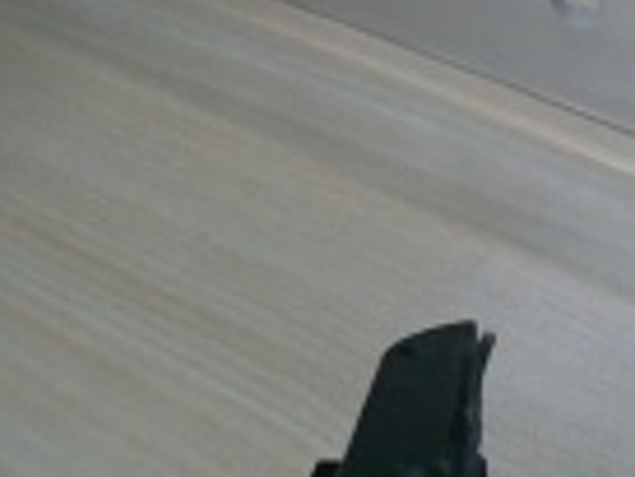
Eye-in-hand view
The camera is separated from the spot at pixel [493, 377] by 170 millimetres.
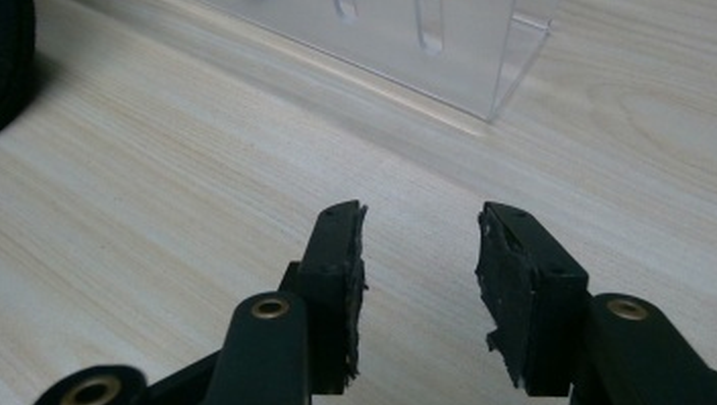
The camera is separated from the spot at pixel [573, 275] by 70 millimetres.
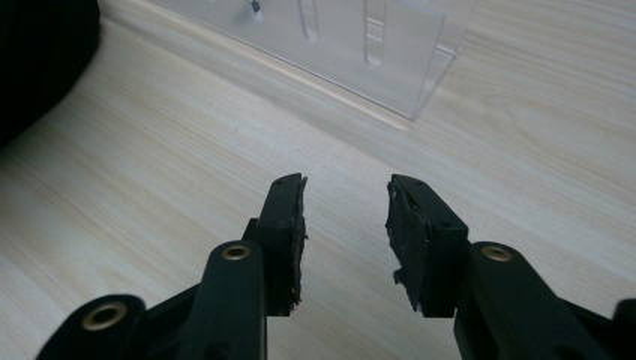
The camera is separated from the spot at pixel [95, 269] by 157 millimetres.
